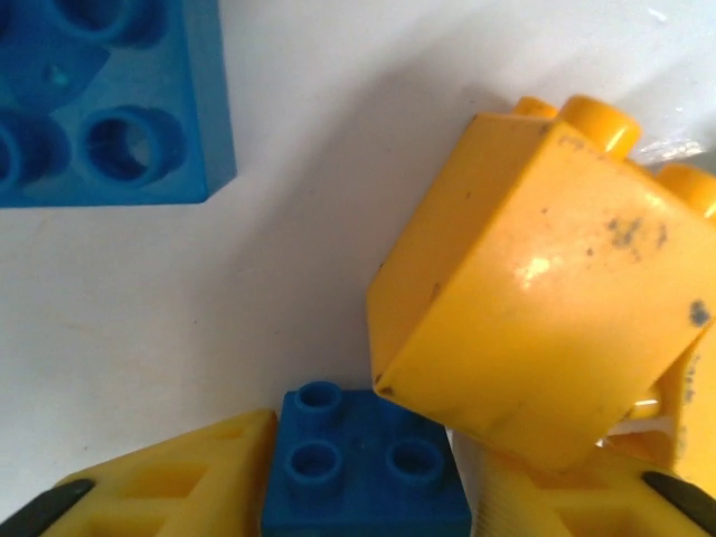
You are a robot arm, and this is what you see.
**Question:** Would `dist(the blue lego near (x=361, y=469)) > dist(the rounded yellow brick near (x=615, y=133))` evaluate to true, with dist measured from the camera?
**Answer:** Yes

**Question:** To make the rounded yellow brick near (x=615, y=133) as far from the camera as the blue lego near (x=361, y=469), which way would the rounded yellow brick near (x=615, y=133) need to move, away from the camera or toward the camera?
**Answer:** Away from the camera

